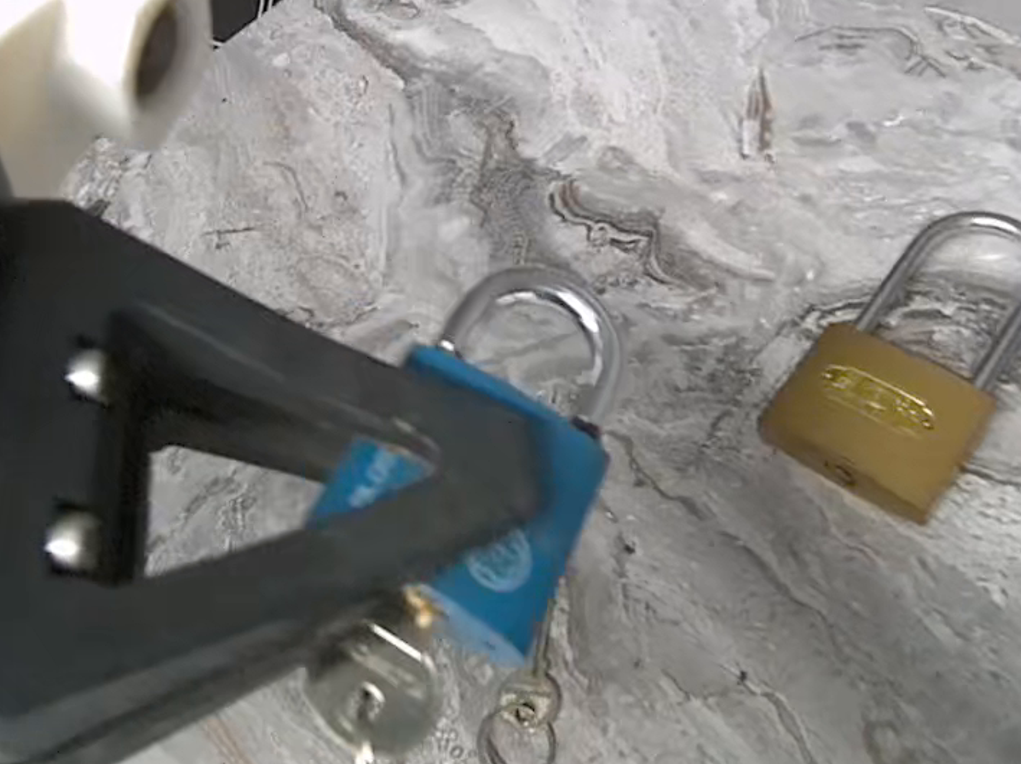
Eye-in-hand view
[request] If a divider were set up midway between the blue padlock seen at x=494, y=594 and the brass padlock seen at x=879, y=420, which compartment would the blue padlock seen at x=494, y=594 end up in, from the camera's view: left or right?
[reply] left
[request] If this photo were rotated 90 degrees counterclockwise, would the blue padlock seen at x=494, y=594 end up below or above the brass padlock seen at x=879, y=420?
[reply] below
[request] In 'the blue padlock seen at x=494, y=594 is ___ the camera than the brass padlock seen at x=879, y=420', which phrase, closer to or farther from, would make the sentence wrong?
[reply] farther from
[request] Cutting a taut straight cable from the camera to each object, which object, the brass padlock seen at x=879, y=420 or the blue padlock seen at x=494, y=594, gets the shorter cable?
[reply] the blue padlock
